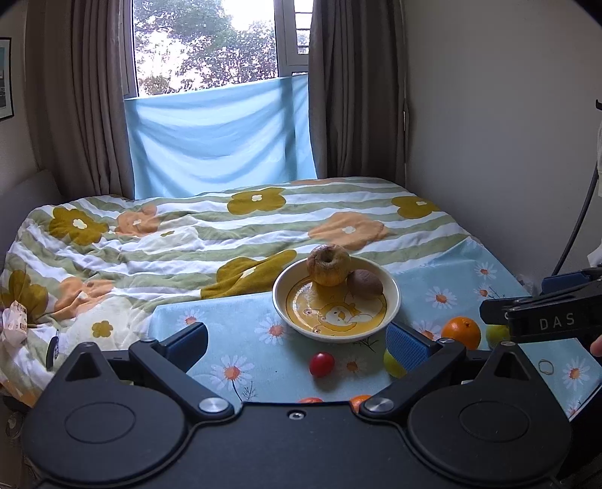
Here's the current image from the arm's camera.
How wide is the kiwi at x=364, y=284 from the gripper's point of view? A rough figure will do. It measures about 6 centimetres.
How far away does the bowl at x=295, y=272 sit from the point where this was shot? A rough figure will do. Depth: 48 centimetres.
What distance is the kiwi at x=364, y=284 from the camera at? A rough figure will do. Roughly 43 centimetres from the viewpoint.
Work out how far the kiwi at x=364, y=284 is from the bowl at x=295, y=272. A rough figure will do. About 12 centimetres apart.
